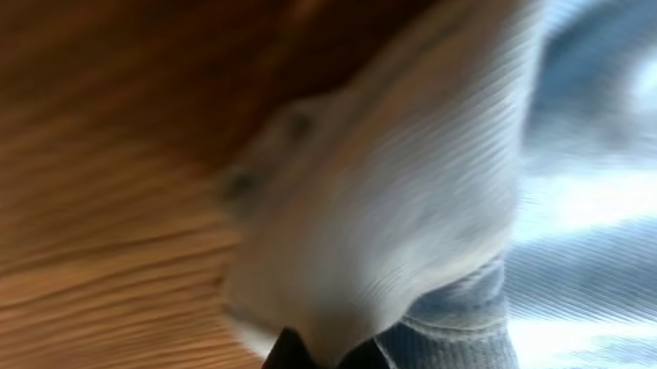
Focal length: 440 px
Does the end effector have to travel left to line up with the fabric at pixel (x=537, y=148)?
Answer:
Nope.
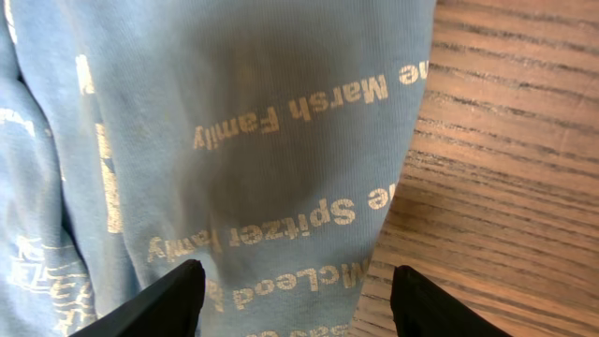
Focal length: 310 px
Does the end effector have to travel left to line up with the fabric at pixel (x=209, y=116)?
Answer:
Yep.
